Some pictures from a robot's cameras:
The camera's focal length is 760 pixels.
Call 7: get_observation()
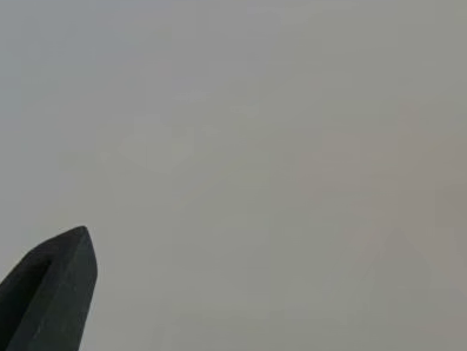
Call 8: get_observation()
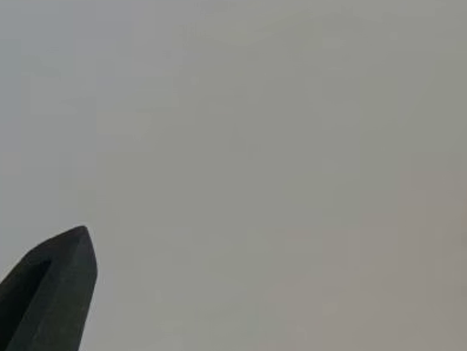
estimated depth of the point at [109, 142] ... 41.7 cm
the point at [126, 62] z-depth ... 44.7 cm
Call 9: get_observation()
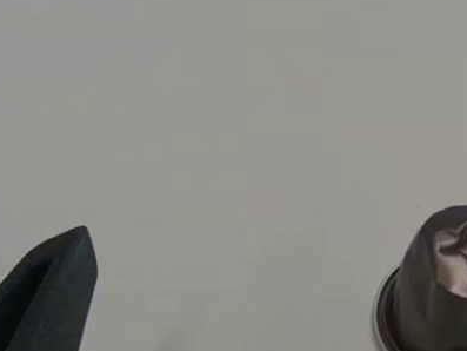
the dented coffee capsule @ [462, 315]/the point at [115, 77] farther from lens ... The point at [115, 77]
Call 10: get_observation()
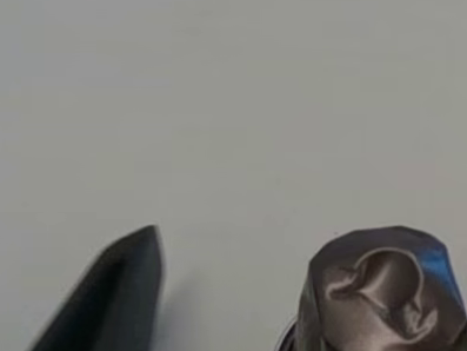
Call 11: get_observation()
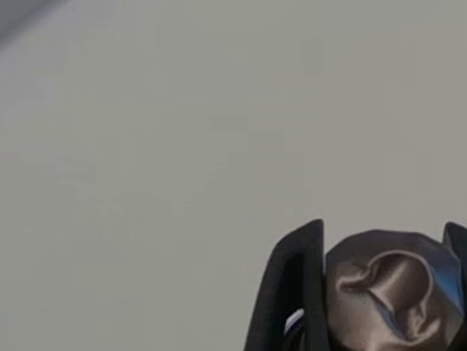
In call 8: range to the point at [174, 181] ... 38.7 cm
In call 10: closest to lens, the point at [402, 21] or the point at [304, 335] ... The point at [304, 335]
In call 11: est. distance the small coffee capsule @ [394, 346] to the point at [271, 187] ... 13.2 cm
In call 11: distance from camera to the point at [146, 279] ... 21.3 cm
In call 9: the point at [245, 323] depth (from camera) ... 16.8 cm
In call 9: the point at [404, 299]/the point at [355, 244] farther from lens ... The point at [355, 244]
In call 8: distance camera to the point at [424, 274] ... 31.2 cm
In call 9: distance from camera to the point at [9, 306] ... 10.3 cm
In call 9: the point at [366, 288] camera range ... 16.9 cm
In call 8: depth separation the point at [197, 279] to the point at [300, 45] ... 6.1 cm
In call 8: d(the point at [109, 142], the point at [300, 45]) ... 11.2 cm
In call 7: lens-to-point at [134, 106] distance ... 36.6 cm
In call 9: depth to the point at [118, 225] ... 19.2 cm
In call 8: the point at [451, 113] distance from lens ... 35.4 cm
